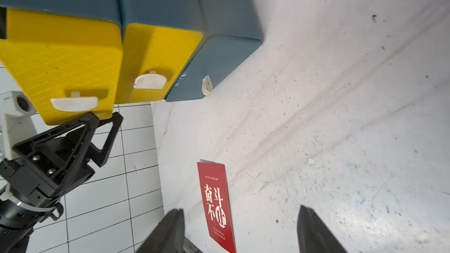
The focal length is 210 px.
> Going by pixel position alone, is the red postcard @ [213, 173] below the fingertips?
no
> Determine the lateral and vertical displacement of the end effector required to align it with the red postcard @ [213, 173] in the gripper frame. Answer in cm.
5.1 cm left / 19.2 cm down
